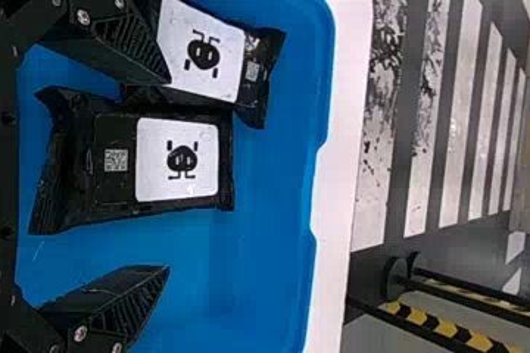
The white label at (175, 143) is roughly 0.064 m across.
The black packet at (139, 163) lies at a distance from the white label at (175, 143) of about 0.031 m.
